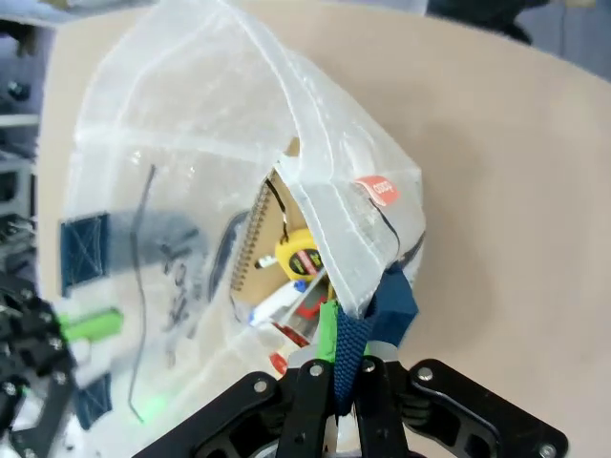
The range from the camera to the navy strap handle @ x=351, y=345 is 4.1 in.
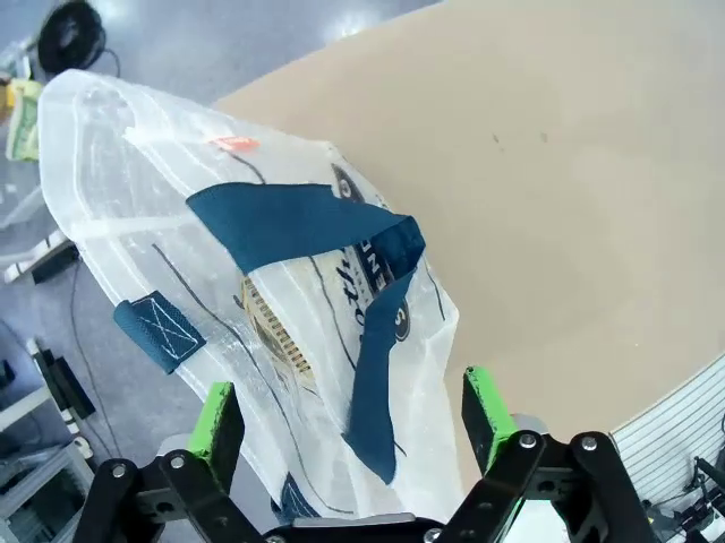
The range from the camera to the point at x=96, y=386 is 54.9 in.
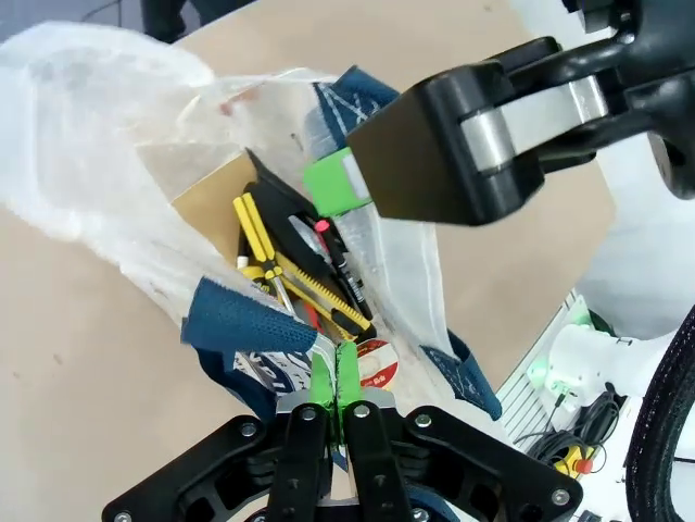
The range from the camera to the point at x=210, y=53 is 14.2 in.
